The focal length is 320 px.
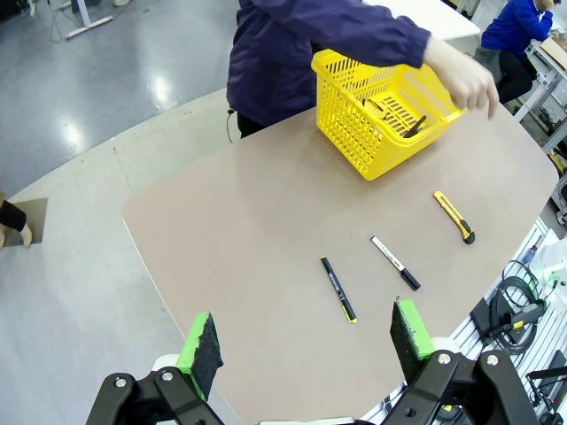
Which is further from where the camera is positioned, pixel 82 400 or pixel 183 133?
pixel 183 133

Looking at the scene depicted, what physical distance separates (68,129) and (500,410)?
2.300m

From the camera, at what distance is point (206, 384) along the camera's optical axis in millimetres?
113

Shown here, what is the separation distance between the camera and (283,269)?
1.888 ft

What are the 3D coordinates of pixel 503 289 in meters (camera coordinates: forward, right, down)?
(0.750, 0.635, 0.211)

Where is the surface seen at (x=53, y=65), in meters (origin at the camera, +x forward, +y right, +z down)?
(2.006, -1.945, -1.279)

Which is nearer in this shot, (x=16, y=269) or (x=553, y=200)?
(x=16, y=269)

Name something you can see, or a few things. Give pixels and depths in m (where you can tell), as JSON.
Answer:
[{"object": "basket", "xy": [383, 114]}, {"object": "pen", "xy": [338, 289], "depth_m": 0.564}, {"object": "knife", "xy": [454, 217], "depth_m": 0.657}]

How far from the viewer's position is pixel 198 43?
2216mm

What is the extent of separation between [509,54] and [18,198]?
3.597 metres

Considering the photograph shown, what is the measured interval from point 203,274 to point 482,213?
654 mm

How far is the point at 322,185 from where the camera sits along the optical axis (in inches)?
26.07

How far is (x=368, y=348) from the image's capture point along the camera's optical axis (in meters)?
0.526

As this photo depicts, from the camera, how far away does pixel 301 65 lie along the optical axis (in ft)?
2.375

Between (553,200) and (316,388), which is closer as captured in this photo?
(316,388)

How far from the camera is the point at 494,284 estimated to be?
761 mm

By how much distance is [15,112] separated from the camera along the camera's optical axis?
176.2 centimetres

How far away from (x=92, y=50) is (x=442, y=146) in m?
2.713
